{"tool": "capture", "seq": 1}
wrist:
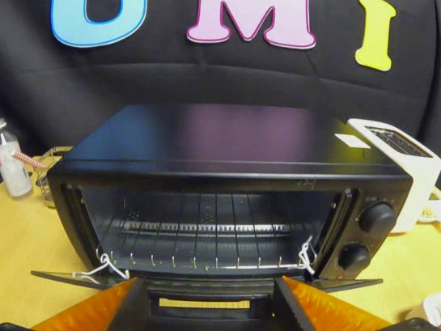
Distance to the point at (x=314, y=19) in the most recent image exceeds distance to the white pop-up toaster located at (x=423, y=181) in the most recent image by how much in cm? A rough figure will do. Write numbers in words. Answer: Twenty-nine centimetres
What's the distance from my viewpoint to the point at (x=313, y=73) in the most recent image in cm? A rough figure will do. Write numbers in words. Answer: Seventy-one centimetres
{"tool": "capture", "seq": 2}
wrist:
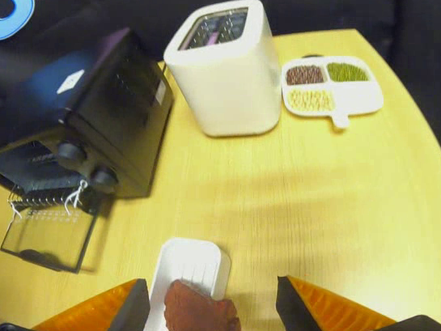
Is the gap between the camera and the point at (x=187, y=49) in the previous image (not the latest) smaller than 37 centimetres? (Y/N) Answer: N
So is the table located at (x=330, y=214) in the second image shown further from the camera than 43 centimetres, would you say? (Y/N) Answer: N
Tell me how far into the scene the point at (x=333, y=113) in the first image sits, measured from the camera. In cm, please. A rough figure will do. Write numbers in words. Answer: Seventy-eight centimetres
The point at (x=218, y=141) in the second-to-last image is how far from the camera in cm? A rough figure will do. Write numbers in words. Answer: Twenty-six centimetres
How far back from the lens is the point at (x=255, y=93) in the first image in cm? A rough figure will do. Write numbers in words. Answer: Seventy-three centimetres
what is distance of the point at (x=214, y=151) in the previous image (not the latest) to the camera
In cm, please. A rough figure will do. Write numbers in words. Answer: Twenty-three centimetres
